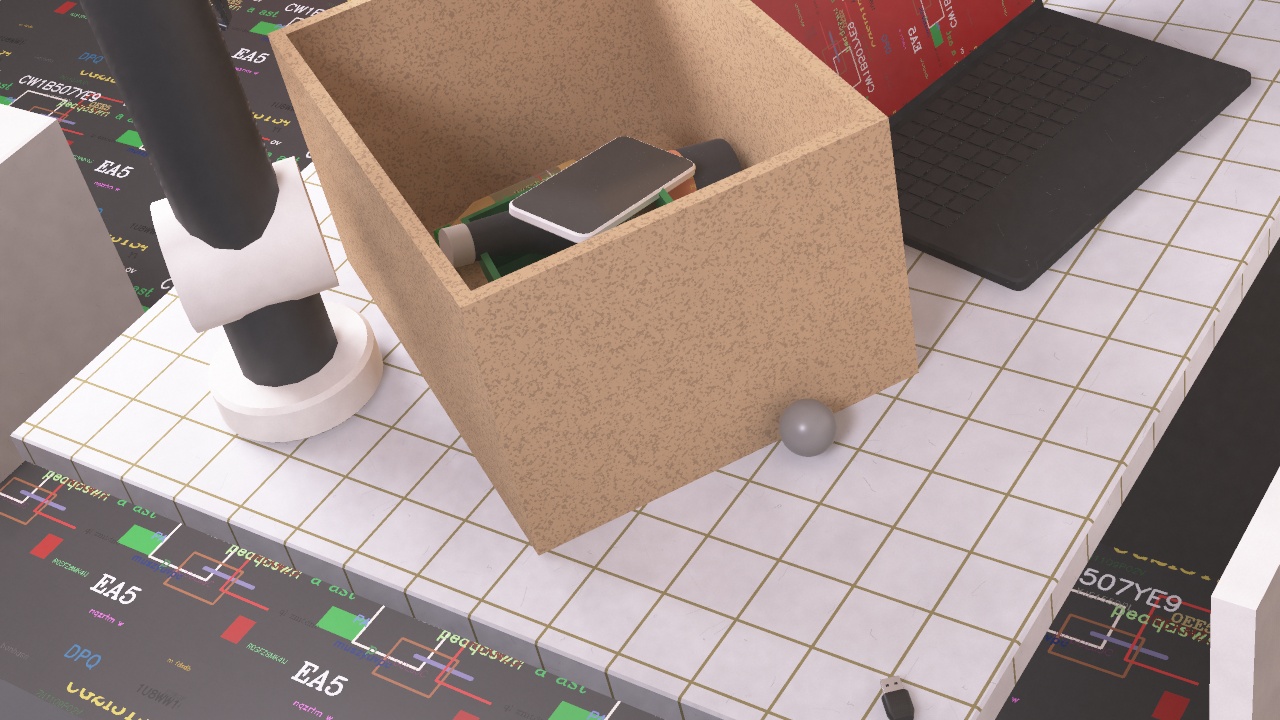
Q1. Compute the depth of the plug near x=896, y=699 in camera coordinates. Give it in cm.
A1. 116 cm.

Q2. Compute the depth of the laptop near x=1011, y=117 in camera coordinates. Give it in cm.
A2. 157 cm.

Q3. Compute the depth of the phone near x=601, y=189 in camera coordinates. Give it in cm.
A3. 141 cm.

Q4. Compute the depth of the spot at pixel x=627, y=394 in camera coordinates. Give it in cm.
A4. 127 cm.

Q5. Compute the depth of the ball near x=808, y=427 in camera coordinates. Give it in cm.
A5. 132 cm.

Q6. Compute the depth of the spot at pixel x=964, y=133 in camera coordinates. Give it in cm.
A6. 157 cm.

